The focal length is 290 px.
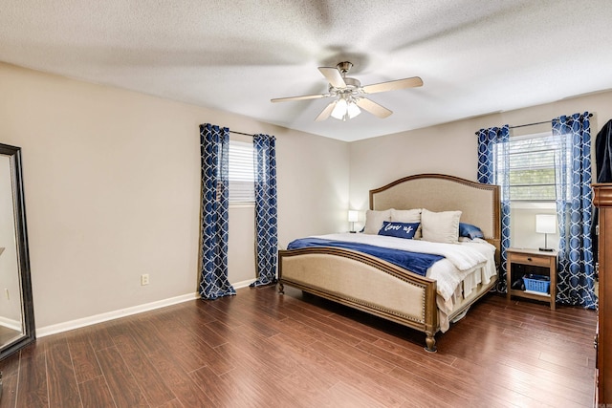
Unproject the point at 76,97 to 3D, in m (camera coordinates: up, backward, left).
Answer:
(1.03, -2.86, 2.22)

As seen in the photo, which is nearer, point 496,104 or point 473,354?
point 473,354

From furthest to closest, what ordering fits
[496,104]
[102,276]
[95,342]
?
[496,104] > [102,276] > [95,342]

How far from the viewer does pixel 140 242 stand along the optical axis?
10.7 ft

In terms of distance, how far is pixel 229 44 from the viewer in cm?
224

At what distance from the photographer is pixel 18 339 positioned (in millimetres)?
2428

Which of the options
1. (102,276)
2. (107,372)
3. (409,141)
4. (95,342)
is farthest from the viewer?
(409,141)

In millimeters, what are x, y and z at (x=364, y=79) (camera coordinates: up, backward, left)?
(1222, -2896, -578)

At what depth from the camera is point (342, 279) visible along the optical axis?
3.12m

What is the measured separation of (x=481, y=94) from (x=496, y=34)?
4.26 ft

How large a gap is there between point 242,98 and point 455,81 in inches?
90.4

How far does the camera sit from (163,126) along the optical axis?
343 cm

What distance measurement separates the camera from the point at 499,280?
3824 mm

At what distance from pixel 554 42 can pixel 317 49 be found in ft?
5.81

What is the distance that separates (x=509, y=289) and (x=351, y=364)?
2550 mm

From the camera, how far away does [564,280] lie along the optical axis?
342 centimetres

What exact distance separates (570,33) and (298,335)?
3149mm

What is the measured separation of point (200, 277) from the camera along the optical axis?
12.2ft

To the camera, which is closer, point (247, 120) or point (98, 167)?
point (98, 167)

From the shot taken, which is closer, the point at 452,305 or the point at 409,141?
the point at 452,305

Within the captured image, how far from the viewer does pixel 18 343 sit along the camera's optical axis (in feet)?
7.91

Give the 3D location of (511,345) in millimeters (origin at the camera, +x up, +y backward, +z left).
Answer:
(-1192, -2482, -1728)

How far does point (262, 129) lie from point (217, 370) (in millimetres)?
3220
